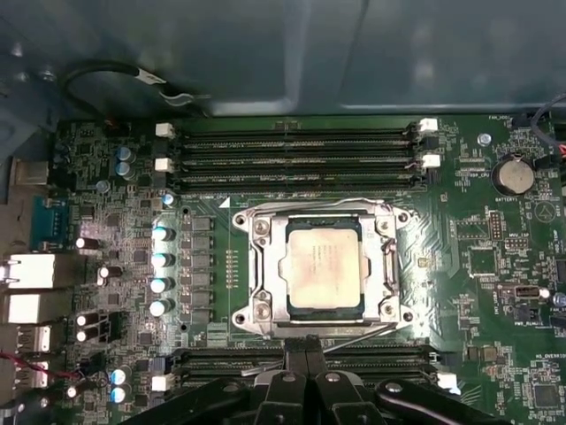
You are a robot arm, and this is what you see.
The camera is separated from the cpu cover located at x=322, y=268 by 19.2 cm.
From the cpu cover located at x=322, y=268 to point x=293, y=325 it is 3.5 cm.
The front-to-back separation from point x=187, y=40 back to point x=469, y=272 is 5.7 cm.
Point x=101, y=240 has a depth from the camera of 20.3 cm.
The distance from the camera to point x=293, y=325 exceeds that to point x=368, y=35 by 5.4 cm.
By my estimate, point x=154, y=130 is 21.1 cm from the camera.
The distance between the lens and point x=503, y=254 is 20.1 cm.
